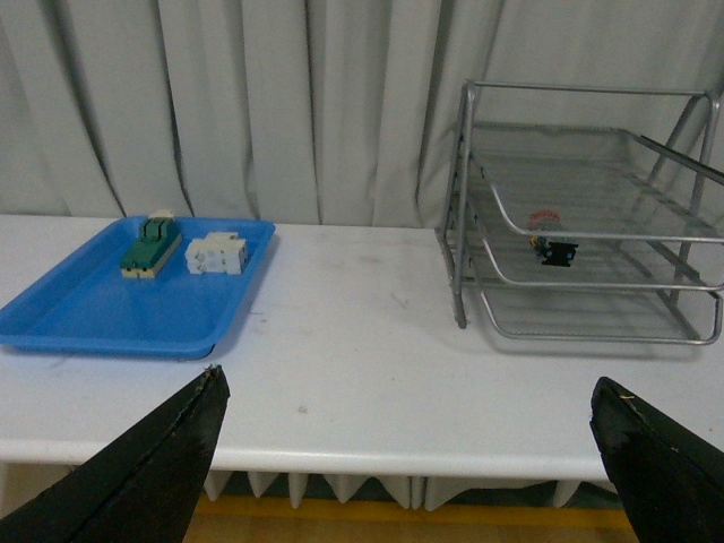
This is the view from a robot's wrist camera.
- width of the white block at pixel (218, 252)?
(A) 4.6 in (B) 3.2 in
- (B)
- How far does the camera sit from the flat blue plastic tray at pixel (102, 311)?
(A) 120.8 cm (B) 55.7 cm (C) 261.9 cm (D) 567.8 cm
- (B)
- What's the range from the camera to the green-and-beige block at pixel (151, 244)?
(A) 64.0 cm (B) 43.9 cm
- (A)
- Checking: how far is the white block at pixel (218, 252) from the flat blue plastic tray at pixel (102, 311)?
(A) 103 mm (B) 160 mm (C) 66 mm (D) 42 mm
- (B)
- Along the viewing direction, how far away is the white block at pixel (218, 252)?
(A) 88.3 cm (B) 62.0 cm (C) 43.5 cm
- (B)
